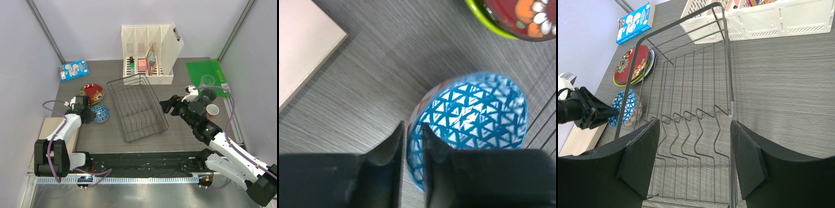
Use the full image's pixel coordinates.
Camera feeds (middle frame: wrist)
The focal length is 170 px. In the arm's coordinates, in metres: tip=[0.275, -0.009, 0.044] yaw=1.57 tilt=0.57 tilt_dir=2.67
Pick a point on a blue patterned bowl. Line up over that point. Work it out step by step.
Blue patterned bowl: pixel (474, 117)
Where the gripper would land: (405, 111)
Offset right in the picture ≈ 0.064 m
Offset up in the picture ≈ -0.002 m
Picture right, in the arm's axes = (cos(yaw), sin(yaw)) = (cos(1.57), sin(1.57)) = (0.001, 1.000)
Picture up, in the arm's axes = (-sin(yaw), cos(yaw)) = (-1.000, 0.001)
Move = offset right * picture right + offset up * picture up = 0.064 * (0.001, 1.000) + (-0.002) * (-1.000, 0.001) = (0.002, 0.064) m
Target = tip + move = (0.275, -0.009) + (0.002, 0.064) = (0.277, 0.055) m
Length of the move = sqrt(0.002^2 + 0.064^2) = 0.064 m
Lined up before moving (within 0.02 m)? 0.064 >= 0.02, so no
